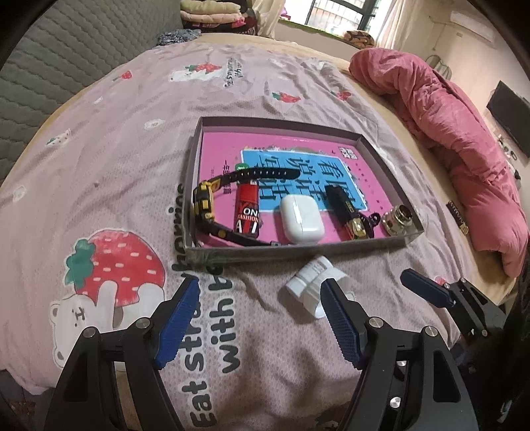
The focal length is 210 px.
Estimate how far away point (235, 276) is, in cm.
19.5
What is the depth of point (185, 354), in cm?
14.2
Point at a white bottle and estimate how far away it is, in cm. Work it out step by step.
Location: (307, 275)
Opposite edges: (292, 294), (325, 257)
Apparent size = √((325 − 292)² + (294 − 257)²) = 50 px
Actual size ≈ 4.8 cm
Distance = focal length × actual size / apparent size = 210 × 4.8 / 50 = 20.2 cm
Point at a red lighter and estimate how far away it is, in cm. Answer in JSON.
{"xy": [246, 212], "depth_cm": 21.3}
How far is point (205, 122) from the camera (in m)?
0.285
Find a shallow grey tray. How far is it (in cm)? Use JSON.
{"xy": [298, 247], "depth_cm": 17.9}
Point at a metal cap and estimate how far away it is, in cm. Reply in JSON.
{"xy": [397, 220], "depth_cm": 22.9}
